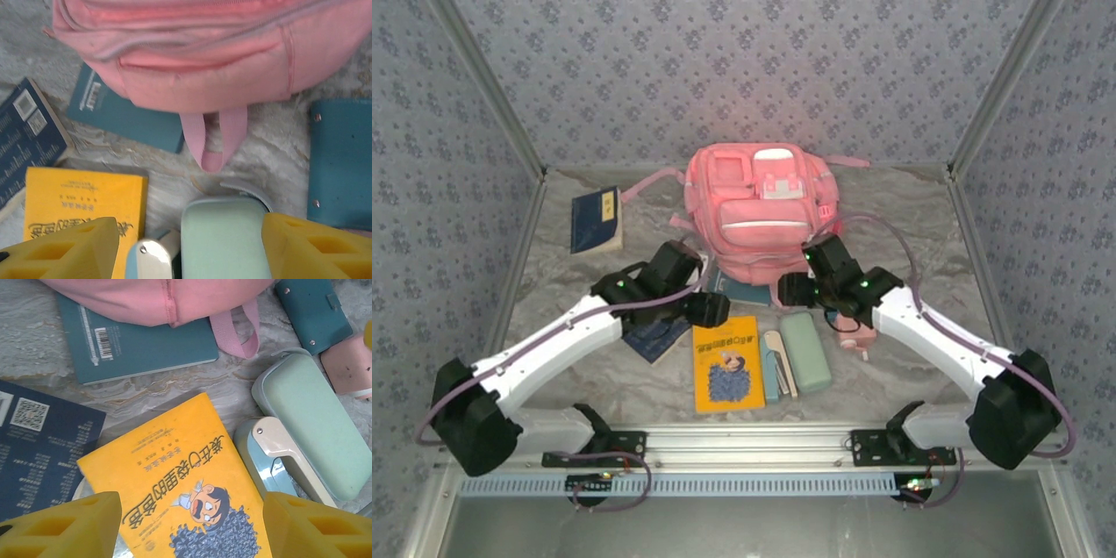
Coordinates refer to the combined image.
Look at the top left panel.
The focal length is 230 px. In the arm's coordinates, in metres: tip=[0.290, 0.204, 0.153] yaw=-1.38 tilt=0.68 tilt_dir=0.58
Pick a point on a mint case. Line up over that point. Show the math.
Mint case: pixel (224, 241)
Spot straight below the gripper: (224, 203)
Error right in the picture ≈ 0.000 m
Error up in the picture ≈ -0.028 m
Picture right, in the arm's axes = (cos(yaw), sin(yaw)) = (cos(-1.38), sin(-1.38)) = (0.190, -0.982)
Picture up, in the arm's axes = (-sin(yaw), cos(yaw)) = (0.982, 0.190)
Move = error right × picture right + error up × picture up = 0.000 × (0.190, -0.982) + (-0.028) × (0.982, 0.190) = (-0.027, -0.005) m
Target = tip + move = (0.290, 0.204) + (-0.027, -0.005) = (0.263, 0.199) m
Length of the move = √((-0.027)² + (-0.005)²) = 0.027 m
Lined up before moving (within 0.02 m)? 0.027 ≥ 0.02, so no
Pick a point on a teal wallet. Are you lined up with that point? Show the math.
Teal wallet: pixel (340, 162)
Spot straight below the gripper: (224, 203)
Error right in the picture ≈ 0.093 m
Error up in the picture ≈ 0.030 m
Picture right, in the arm's axes = (cos(yaw), sin(yaw)) = (cos(-1.38), sin(-1.38)) = (0.190, -0.982)
Picture up, in the arm's axes = (-sin(yaw), cos(yaw)) = (0.982, 0.190)
Move = error right × picture right + error up × picture up = 0.093 × (0.190, -0.982) + 0.030 × (0.982, 0.190) = (0.047, -0.086) m
Target = tip + move = (0.290, 0.204) + (0.047, -0.086) = (0.337, 0.118) m
Length of the move = √(0.047² + (-0.086)²) = 0.098 m
Lined up (within 0.02 m)? 0.098 ≥ 0.02, so no
